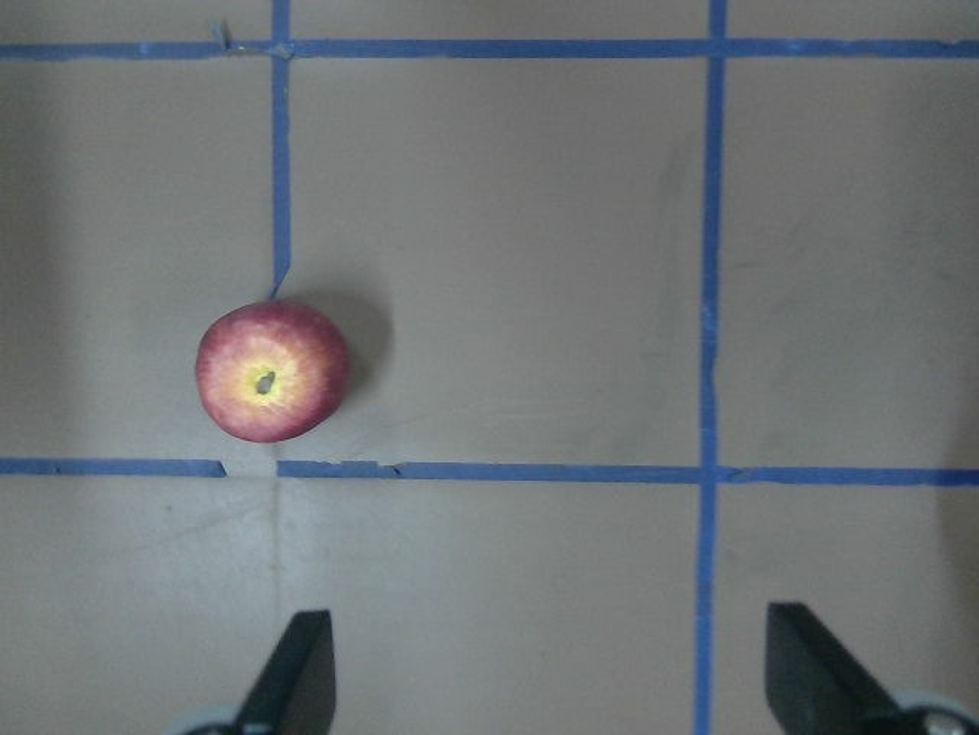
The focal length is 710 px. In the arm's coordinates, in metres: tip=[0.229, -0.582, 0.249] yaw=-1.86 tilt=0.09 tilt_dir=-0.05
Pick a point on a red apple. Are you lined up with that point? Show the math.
Red apple: at (273, 360)
Going straight down, the gripper lands at: (527, 465)
Error right in the picture: about -0.127 m
Error up in the picture: about 0.063 m
Picture right, in the arm's axes = (cos(yaw), sin(yaw)) = (cos(-1.86), sin(-1.86)) = (-0.285, -0.958)
Picture up, in the arm's axes = (-sin(yaw), cos(yaw)) = (0.958, -0.285)
Move = error right * picture right + error up * picture up = -0.127 * (-0.285, -0.958) + 0.063 * (0.958, -0.285) = (0.097, 0.104) m
Target = tip + move = (0.229, -0.582) + (0.097, 0.104) = (0.326, -0.478) m
Distance to move = sqrt(0.097^2 + 0.104^2) = 0.142 m
Lined up (within 0.02 m)? 0.142 >= 0.02, so no
